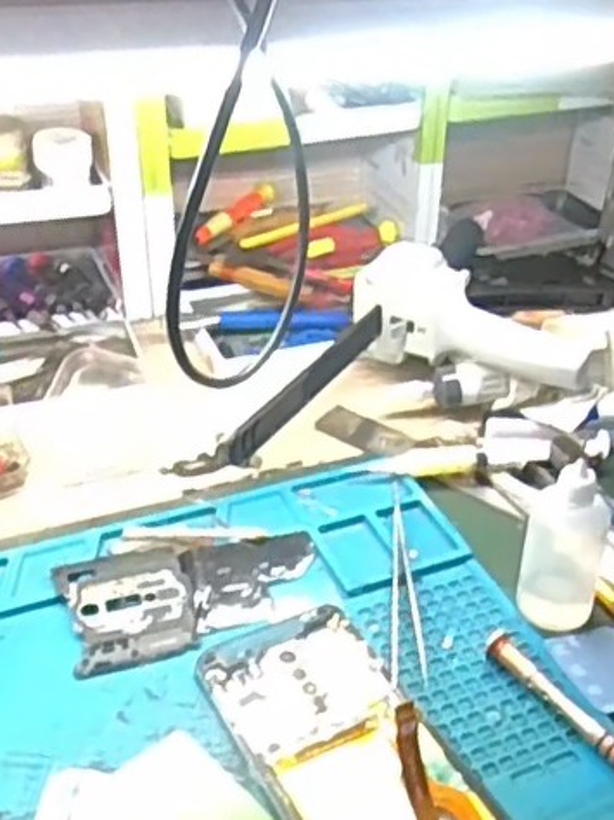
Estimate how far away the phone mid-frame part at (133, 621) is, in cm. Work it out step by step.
Edges: (71, 620), (195, 592)
Physical span across the line of sight ≈ 5.8 cm
Span in the image = √((195 − 71)² + (620 − 592)²) = 127 px
Focal length ≈ 990 px
Depth = focal length × physical span ÷ span in the image = 990 × 5.8 ÷ 127 = 45.2 cm
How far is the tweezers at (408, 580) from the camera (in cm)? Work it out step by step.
Edges: (397, 485), (396, 685)
Physical span across the line of sight ≈ 9.6 cm
Span in the image = √((397 − 396)² + (685 − 485)²) = 200 px
Depth = focal length × physical span ÷ span in the image = 990 × 9.6 ÷ 200 = 47.5 cm
